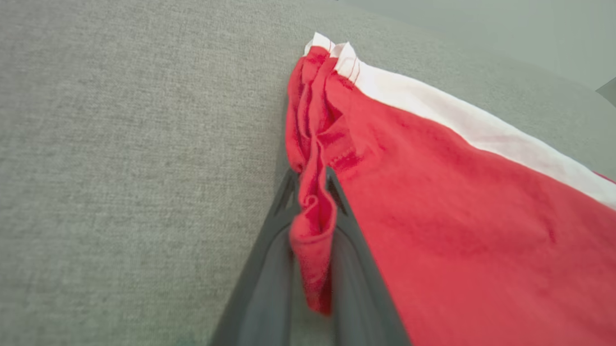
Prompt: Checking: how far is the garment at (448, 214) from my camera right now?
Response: 0.135 m

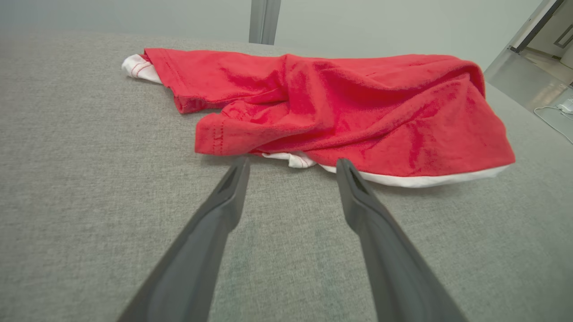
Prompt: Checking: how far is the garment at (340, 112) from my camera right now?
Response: 0.188 m

